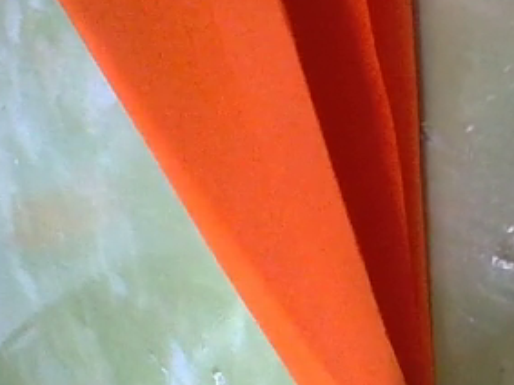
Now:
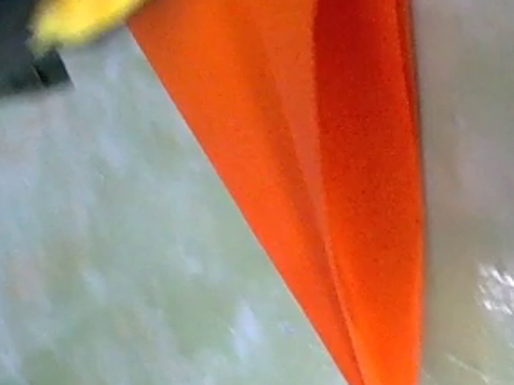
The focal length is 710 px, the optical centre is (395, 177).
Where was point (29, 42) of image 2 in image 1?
moved
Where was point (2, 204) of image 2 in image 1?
out of view
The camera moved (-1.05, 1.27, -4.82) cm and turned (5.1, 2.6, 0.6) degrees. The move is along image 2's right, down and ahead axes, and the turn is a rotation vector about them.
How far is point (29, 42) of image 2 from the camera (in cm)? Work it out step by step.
Match in image 1: it moved, so can't triangulate
Depth ≈ 12.3 cm
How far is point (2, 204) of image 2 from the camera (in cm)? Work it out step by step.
Match in image 1: out of view, so can't triangulate
Depth ≈ 27.5 cm
